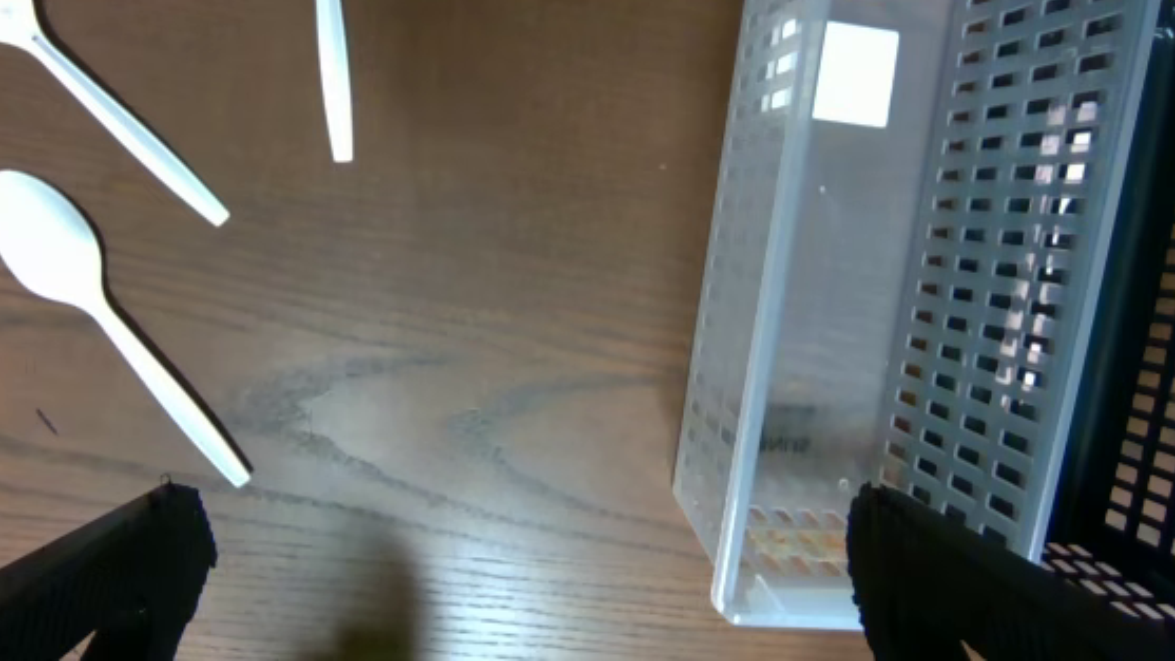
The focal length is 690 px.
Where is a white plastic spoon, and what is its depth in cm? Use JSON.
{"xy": [334, 66], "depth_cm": 29.7}
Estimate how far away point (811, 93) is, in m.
0.23
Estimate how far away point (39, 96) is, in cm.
28.4
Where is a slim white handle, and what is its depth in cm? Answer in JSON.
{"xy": [114, 115], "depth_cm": 28.8}
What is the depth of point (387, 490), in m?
0.32
